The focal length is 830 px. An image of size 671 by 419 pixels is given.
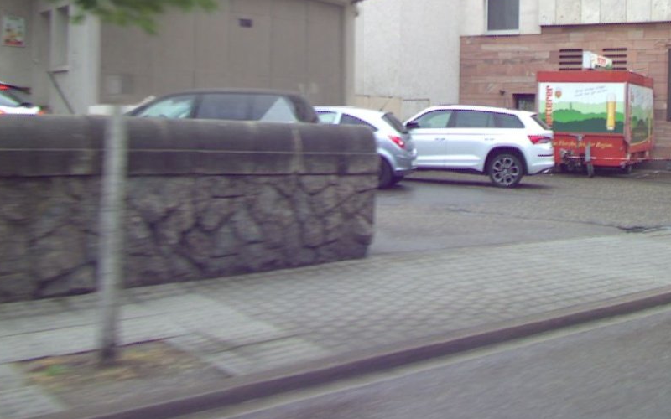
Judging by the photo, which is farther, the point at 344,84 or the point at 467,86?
the point at 467,86

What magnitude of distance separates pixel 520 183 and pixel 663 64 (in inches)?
400

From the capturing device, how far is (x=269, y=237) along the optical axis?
7.78 meters

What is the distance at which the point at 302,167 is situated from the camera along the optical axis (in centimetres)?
789

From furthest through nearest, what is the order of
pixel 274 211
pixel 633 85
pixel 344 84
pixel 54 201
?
pixel 633 85, pixel 344 84, pixel 274 211, pixel 54 201

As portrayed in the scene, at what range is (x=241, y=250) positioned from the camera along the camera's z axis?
25.0 feet

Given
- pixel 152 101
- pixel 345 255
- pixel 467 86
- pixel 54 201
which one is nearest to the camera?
pixel 54 201

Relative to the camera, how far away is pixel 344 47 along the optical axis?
19.7 m

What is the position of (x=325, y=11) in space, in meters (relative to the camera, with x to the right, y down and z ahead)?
(-0.22, -4.52, 19.43)

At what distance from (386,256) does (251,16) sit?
11455 mm

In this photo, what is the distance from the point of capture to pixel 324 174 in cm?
805

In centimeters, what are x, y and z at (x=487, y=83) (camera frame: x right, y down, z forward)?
(523, -415, 2805)

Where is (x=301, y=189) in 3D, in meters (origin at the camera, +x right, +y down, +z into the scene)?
(-0.31, -0.19, 7.92)

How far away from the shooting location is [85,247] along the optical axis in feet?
22.1

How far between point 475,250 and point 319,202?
203 cm

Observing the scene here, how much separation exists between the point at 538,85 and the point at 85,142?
17.9 m

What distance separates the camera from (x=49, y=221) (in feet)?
21.4

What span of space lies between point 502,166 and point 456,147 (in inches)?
40.4

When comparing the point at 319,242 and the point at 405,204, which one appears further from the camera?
the point at 405,204

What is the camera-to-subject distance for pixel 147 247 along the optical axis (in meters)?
7.04

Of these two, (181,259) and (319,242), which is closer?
(181,259)

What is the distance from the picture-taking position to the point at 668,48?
81.7 feet

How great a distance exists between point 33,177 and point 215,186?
1.56m
